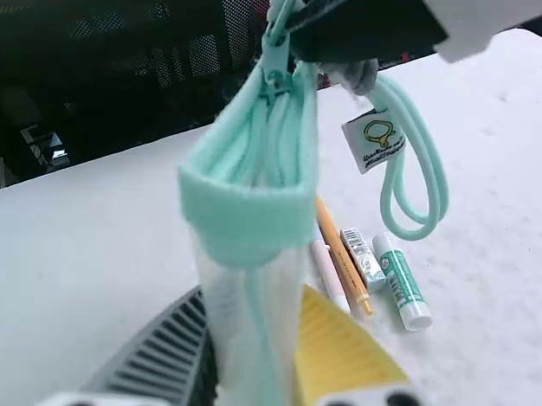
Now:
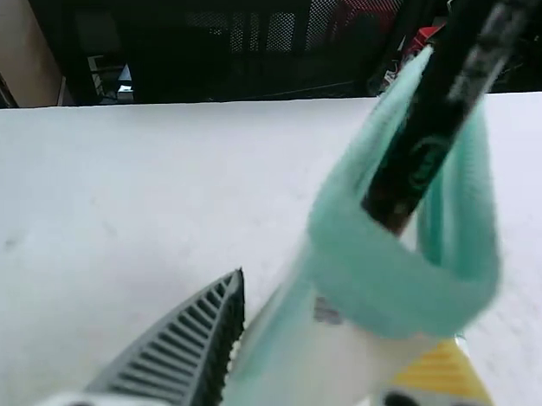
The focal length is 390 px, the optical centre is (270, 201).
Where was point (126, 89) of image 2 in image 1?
[60, 154]
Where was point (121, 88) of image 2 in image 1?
[55, 154]
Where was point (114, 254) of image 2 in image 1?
[75, 323]
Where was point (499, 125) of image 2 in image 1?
[415, 92]
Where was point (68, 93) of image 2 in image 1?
[9, 171]
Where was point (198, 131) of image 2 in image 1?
[134, 176]
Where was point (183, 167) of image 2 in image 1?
[126, 216]
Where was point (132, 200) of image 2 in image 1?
[82, 263]
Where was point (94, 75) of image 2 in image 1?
[32, 147]
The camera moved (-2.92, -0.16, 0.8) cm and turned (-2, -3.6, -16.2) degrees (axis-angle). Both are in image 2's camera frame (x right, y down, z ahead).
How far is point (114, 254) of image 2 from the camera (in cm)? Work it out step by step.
Match in image 1: (75, 323)
Lens distortion: small
Corrected for the turn = (75, 323) rotated by (2, 3.6, 16.2) degrees = (83, 252)
Shift in x = 83 - 114 = -31 px
Pixels from centre = 83 - 270 = -187 px
Depth = (focal length * move right - pixels from centre * move ahead) / shift = (390 * (-2.92) - (-187) * 0.8) / (-31) = (-1138.8 - (-149.6)) / (-31) = -989.2 / (-31) = 31.9 cm
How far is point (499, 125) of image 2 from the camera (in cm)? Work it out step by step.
Match in image 1: (415, 92)
Lens distortion: small
Corrected for the turn = (415, 92) rotated by (2, 3.6, 16.2) degrees = (473, 124)
Shift in x = 473 - 499 = -26 px
Pixels from centre = 473 - 270 = 203 px
Depth = (focal length * move right - pixels from centre * move ahead) / shift = (390 * (-2.92) - 203 * 0.8) / (-26) = (-1138.8 - 162.4) / (-26) = -1301.2 / (-26) = 50.0 cm
